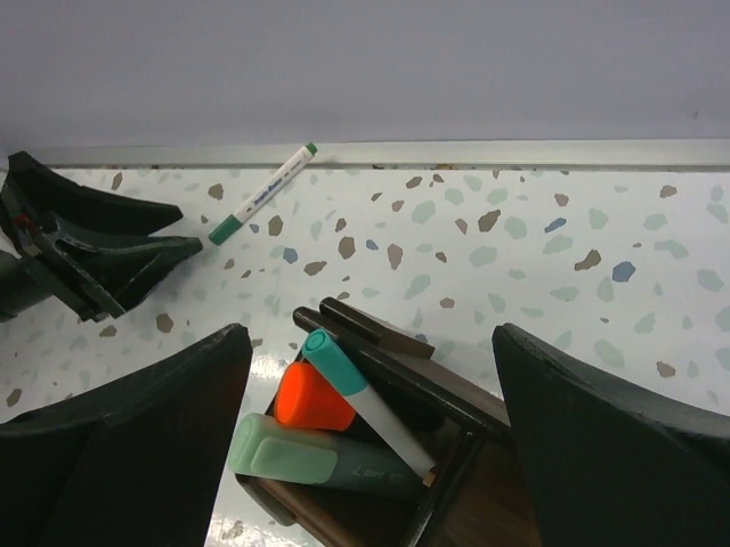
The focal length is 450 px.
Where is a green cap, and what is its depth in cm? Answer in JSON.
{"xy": [226, 228], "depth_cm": 39.3}
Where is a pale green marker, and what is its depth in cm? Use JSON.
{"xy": [290, 170], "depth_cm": 39.9}
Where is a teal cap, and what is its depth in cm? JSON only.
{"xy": [321, 350], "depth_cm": 16.6}
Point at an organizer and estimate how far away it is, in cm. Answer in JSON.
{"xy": [475, 506], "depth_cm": 16.2}
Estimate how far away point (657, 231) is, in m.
0.295
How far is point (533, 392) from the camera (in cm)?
11.4
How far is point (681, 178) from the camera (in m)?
0.300
